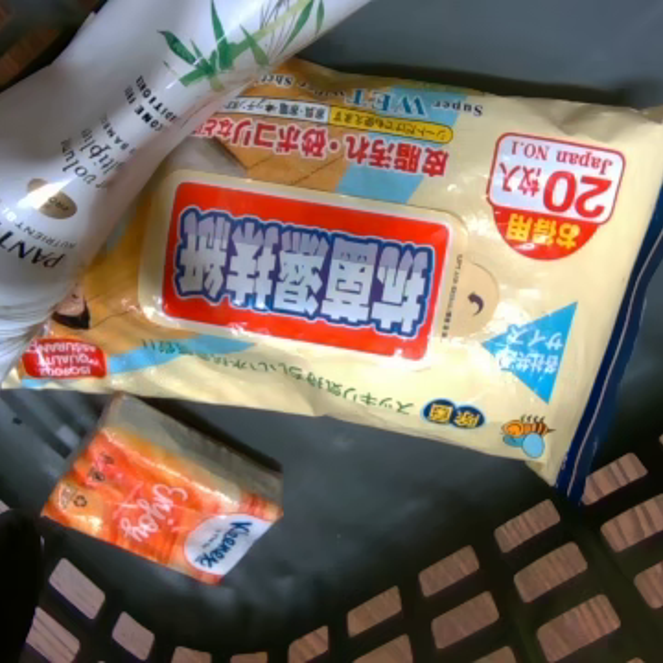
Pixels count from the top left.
The forward distance from the fingertips along the gripper's axis to the small orange tissue pack at pixel (162,501) is 9.4 cm.
The sideways correction needed to align the end effector with the white leaf-printed pouch is 7.2 cm left.
The arm's lateral step to align the jaws with the small orange tissue pack at pixel (162,501) is 6.5 cm left.
The hand-frame displacement from the fingertips to the yellow wipes pack at pixel (398,277) is 1.6 cm right, 1.0 cm up and 9.5 cm forward.
The camera sees the white leaf-printed pouch at a depth of 13.8 cm.
